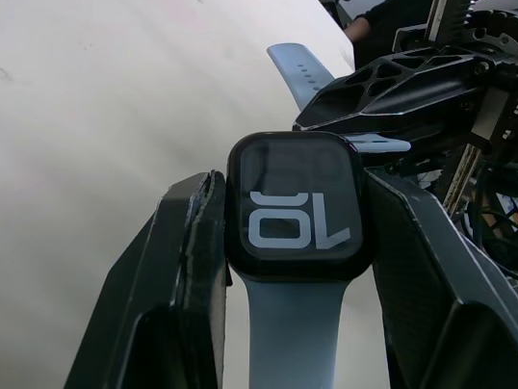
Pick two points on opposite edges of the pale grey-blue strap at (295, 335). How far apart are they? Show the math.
Physical size: about 2.0 cm
Opposite edges: (250, 333), (337, 337)
Size in the image = sqrt((337 - 250)^2 + (337 - 333)^2) = 87 px
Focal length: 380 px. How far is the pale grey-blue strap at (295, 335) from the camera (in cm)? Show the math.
Depth = focal length * physical size / size in the image = 380 * 2.0 / 87 = 8.7 cm
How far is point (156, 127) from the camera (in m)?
0.191
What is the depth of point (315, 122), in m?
0.106
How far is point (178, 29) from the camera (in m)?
0.244
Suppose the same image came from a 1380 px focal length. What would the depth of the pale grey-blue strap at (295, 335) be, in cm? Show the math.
Depth = focal length * physical size / size in the image = 1380 * 2.0 / 87 = 31.7 cm
